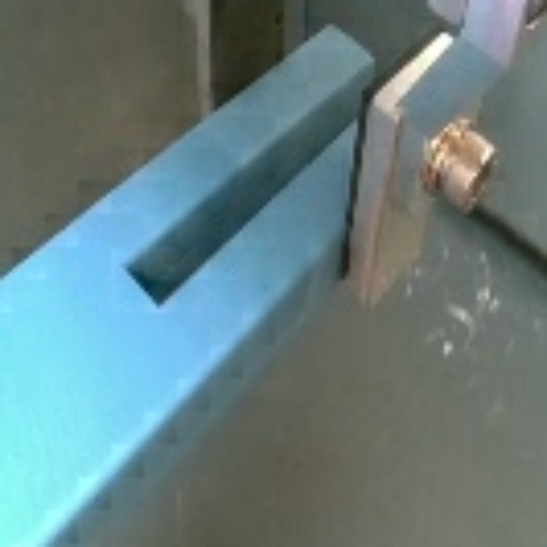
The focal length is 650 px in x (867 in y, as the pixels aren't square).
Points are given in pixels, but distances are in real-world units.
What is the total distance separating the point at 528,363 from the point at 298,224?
0.629 ft

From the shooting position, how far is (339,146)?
140mm

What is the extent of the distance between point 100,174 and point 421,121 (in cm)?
21.1

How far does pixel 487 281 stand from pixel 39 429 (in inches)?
9.62

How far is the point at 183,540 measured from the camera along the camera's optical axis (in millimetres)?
239

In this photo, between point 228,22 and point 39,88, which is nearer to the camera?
point 228,22

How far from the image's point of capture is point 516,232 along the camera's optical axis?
11.97 inches

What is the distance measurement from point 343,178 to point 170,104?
0.192 meters

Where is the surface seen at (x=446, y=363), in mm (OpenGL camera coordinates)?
(75, -30, -280)

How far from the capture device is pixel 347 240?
0.128 metres

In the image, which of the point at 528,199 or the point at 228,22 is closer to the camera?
the point at 228,22

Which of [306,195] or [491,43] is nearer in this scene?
[491,43]

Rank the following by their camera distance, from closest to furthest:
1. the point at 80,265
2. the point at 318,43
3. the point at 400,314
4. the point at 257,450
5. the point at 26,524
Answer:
the point at 26,524
the point at 80,265
the point at 318,43
the point at 257,450
the point at 400,314

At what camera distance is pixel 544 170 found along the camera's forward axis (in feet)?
0.976

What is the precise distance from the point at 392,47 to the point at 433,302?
0.104m

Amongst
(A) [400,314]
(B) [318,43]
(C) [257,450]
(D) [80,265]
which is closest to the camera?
(D) [80,265]

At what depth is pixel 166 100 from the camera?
0.309m

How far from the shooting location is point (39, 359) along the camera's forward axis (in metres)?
0.106

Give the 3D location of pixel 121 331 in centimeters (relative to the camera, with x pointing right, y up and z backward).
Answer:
(-2.6, -0.8, -11.1)

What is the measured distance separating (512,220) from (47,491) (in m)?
0.258

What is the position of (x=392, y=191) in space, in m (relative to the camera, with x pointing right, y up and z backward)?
(0.021, 0.011, -0.116)

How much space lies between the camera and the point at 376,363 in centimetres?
27.9

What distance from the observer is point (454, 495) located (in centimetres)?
25.2
